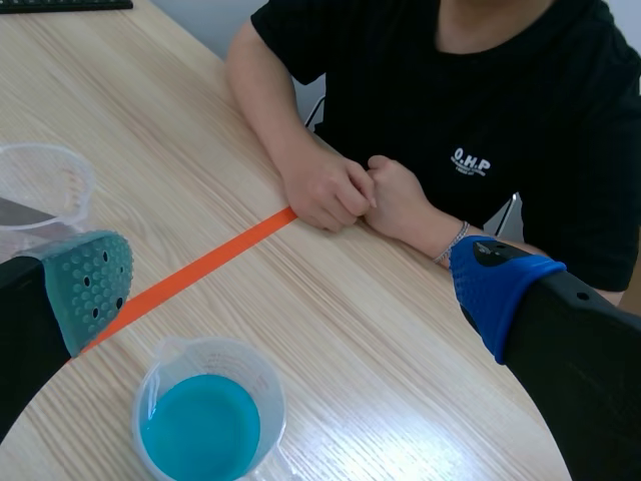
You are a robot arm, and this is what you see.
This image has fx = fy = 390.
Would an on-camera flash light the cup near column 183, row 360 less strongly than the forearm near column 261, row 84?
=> no
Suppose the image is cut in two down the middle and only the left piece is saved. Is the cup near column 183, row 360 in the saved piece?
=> yes
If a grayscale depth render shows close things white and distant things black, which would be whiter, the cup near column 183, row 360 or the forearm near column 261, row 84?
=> the cup
